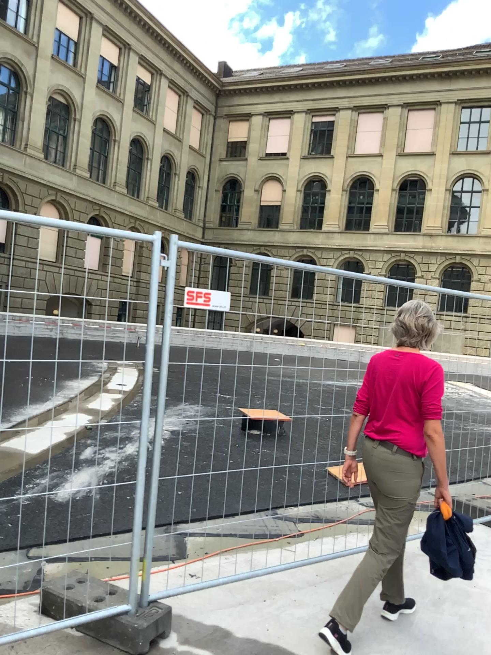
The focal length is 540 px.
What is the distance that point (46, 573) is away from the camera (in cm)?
290

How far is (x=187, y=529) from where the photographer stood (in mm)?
3930

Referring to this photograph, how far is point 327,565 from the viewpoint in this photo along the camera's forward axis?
3.52 m

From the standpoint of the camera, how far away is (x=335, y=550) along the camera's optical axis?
379 centimetres

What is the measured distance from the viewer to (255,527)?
4164 mm

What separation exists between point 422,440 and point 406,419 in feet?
0.41

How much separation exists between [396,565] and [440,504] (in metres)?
0.43

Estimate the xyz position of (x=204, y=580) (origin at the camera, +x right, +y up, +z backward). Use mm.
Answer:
(-245, -1488, -3160)

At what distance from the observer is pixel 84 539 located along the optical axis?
11.6 feet

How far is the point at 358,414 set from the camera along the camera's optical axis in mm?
3035

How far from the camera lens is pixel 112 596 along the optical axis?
2758 millimetres

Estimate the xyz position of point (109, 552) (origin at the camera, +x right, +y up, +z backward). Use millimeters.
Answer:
(-877, -1456, -3475)

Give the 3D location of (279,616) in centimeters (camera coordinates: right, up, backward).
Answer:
(17, -158, -293)

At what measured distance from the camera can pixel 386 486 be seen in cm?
273
